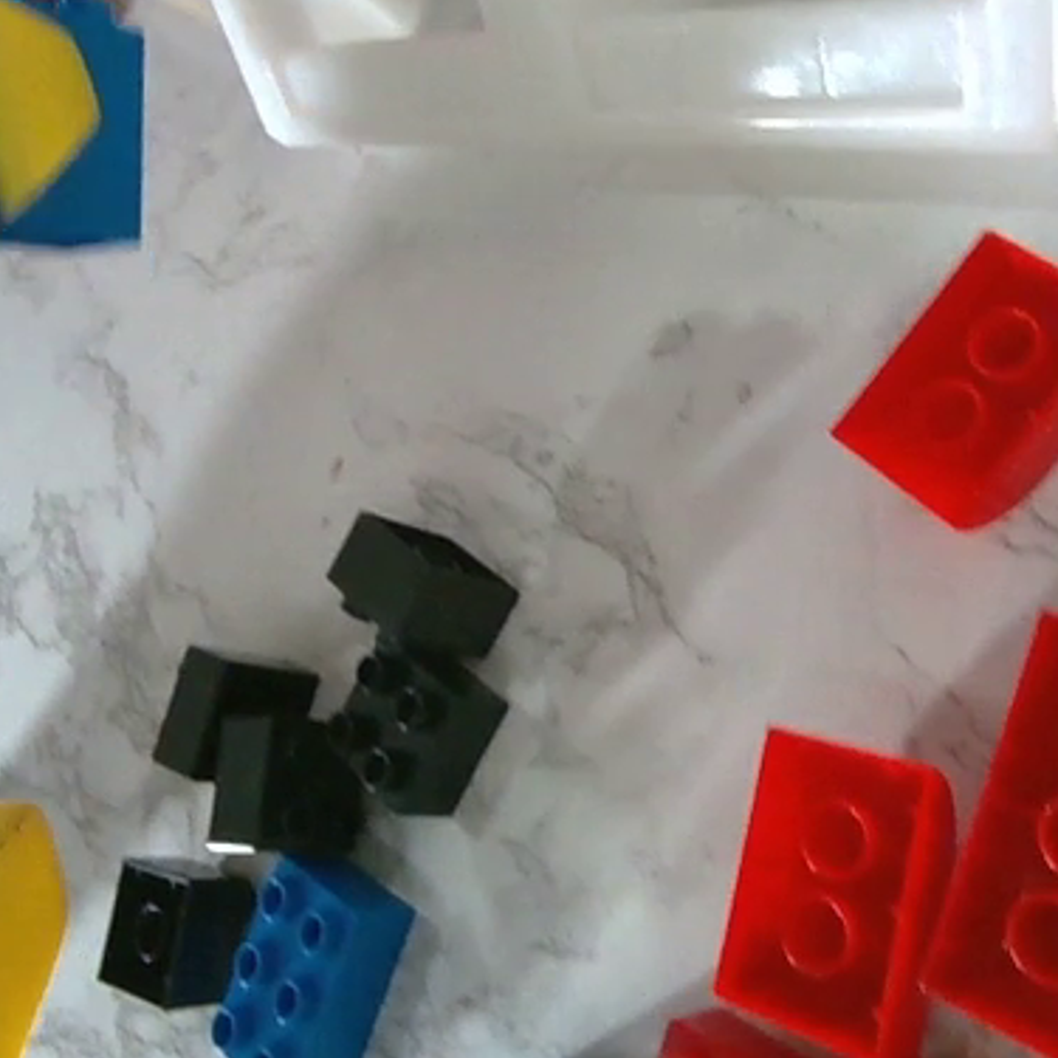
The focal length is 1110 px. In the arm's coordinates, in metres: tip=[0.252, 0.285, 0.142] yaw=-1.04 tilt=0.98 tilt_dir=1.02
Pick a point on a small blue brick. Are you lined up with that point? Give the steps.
Small blue brick: at (314, 960)
Spot straight below the gripper: (1002, 887)
Offset right in the picture ≈ -0.158 m
Offset up in the picture ≈ -0.015 m
Picture right, in the arm's axes = (cos(yaw), sin(yaw)) = (cos(-1.04), sin(-1.04)) = (0.506, -0.862)
Picture up, in the arm's axes = (-sin(yaw), cos(yaw)) = (0.862, 0.506)
Move = offset right × picture right + offset up × picture up = -0.158 × (0.506, -0.862) + (-0.015) × (0.862, 0.506) = (-0.093, 0.129) m
Target = tip + move = (0.252, 0.285) + (-0.093, 0.129) = (0.159, 0.414) m
Distance to move = √((-0.093)² + 0.129²) = 0.159 m
Lined up (within 0.02 m)? 0.159 ≥ 0.02, so no
